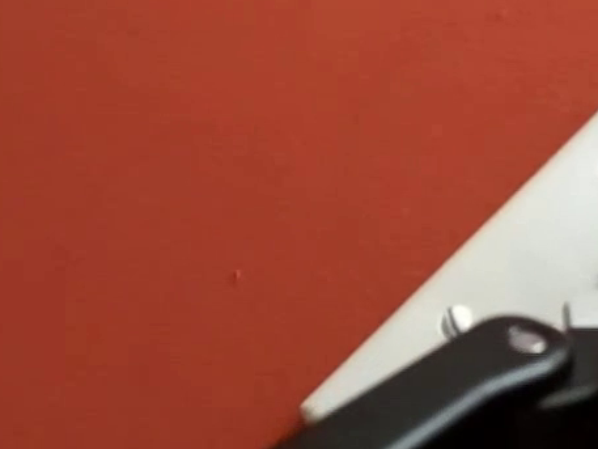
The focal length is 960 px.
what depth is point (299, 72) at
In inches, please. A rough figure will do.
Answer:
approx. 10 in
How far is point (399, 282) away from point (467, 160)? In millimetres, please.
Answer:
approx. 30 mm
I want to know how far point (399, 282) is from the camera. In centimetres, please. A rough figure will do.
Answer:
approx. 21 cm
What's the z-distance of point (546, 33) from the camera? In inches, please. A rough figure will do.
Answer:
approx. 8 in
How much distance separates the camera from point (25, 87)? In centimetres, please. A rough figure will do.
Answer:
approx. 30 cm
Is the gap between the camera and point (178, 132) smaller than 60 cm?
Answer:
yes
